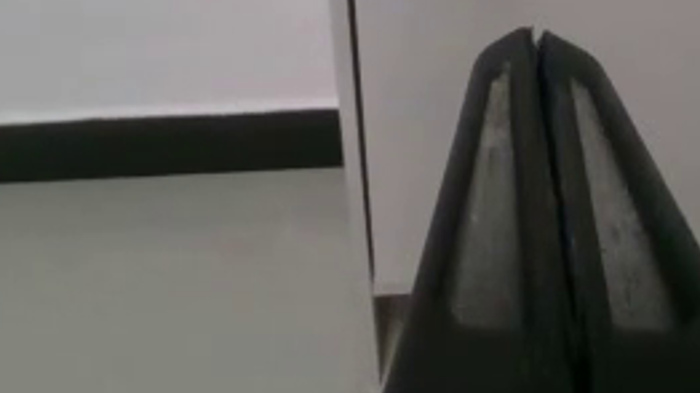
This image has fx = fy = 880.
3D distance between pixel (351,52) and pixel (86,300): 43.3 cm
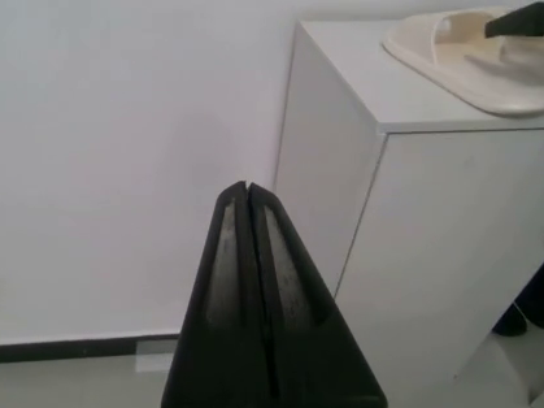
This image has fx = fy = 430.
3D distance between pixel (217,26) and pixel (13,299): 62.5 cm
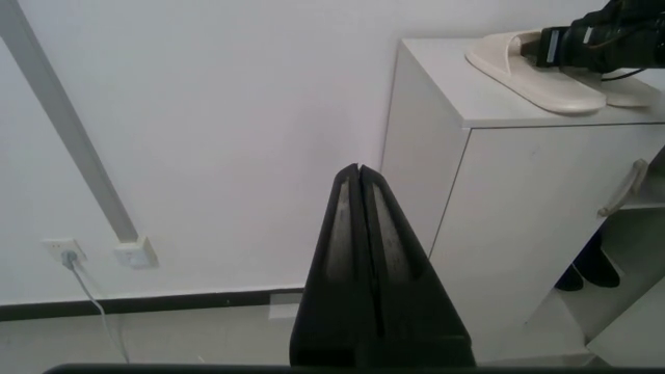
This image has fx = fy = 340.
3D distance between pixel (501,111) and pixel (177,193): 59.7 cm
